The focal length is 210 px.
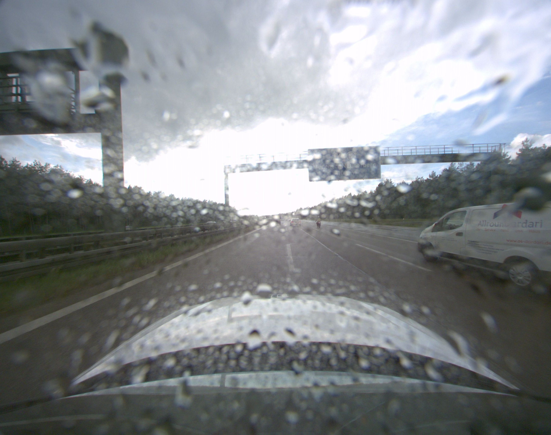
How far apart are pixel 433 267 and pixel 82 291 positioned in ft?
30.1

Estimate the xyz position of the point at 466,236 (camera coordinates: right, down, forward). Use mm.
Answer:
(5013, 532, 5524)

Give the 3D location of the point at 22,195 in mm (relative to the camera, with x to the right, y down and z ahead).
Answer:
(-48239, -3853, 38733)

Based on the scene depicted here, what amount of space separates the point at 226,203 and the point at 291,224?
13.9 metres

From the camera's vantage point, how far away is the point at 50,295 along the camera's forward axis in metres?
4.08

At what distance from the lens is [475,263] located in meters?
5.24

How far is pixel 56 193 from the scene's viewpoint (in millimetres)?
43382

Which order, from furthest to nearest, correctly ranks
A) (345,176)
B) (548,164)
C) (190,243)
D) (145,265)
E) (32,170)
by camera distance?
(32,170), (548,164), (345,176), (190,243), (145,265)

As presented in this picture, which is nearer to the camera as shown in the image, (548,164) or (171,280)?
(171,280)

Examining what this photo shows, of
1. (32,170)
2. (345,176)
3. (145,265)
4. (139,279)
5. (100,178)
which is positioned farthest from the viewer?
(32,170)

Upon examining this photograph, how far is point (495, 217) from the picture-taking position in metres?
4.55

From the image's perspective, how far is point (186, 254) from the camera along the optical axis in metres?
9.11

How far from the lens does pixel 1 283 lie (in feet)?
12.3

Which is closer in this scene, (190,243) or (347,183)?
(190,243)

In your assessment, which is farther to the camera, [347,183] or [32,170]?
[32,170]

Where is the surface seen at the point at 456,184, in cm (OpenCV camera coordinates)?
(2938, -522, 3420)

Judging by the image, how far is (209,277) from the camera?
5.62 metres

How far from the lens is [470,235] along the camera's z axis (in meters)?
5.42

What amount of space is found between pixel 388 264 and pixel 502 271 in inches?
101

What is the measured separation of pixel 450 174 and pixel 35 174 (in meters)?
78.5

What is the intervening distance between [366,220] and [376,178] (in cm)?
2638

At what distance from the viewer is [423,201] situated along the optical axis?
4428 centimetres

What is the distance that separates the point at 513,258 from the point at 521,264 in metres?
0.18
